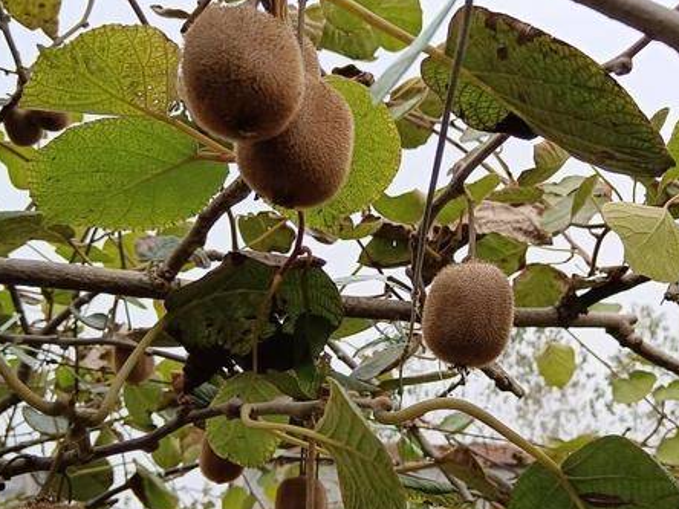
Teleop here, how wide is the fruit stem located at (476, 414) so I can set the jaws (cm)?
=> 0.4 centimetres
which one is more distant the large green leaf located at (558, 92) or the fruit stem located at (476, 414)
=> the fruit stem
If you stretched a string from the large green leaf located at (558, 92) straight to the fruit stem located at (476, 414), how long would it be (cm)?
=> 14.2 centimetres
